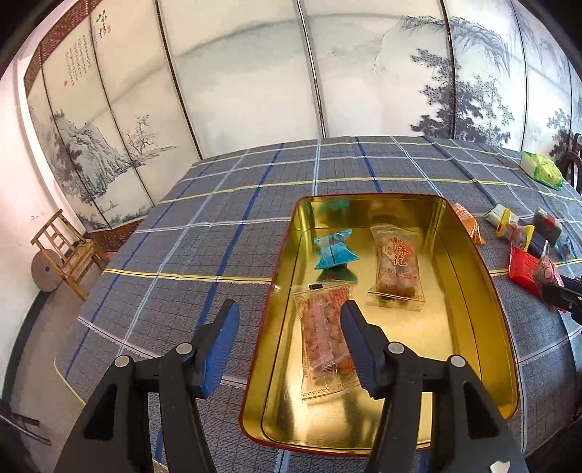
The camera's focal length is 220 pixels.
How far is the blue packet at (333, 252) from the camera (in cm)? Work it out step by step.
Real span ≈ 3.4 cm
Opposite edges: (329, 234), (337, 266)
Apparent span = sqrt((337 - 329)^2 + (266 - 234)^2) = 33 px
Depth = focal length * real span / apparent span = 220 * 3.4 / 33 = 22.7 cm
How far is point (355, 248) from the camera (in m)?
0.243
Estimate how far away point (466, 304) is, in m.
0.159
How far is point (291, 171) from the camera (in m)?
0.433
